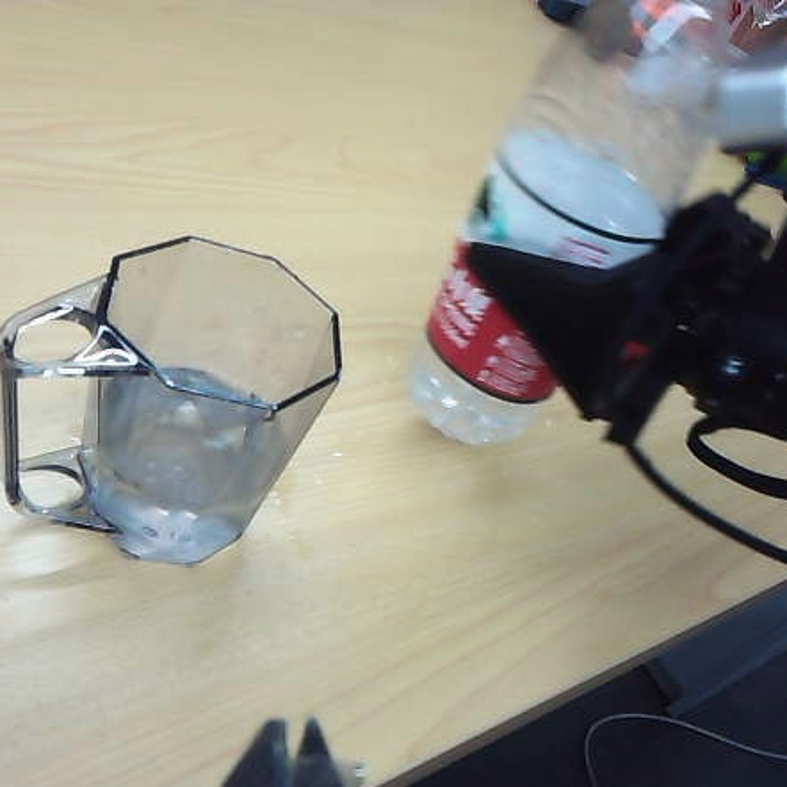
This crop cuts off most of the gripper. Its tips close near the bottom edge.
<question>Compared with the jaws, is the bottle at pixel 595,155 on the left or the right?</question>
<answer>right</answer>
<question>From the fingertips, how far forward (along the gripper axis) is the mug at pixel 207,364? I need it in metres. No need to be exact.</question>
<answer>0.22</answer>
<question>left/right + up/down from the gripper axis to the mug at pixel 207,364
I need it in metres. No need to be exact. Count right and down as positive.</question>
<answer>-0.06, 0.05</answer>
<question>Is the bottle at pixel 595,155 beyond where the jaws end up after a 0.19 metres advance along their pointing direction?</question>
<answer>Yes</answer>
